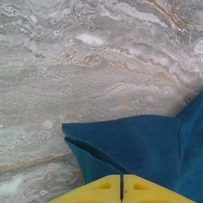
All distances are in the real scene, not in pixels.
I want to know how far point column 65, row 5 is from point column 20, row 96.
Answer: 12.3 centimetres
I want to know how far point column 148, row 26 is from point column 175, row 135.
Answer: 14.1 centimetres
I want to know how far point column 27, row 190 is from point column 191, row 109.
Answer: 21.4 centimetres
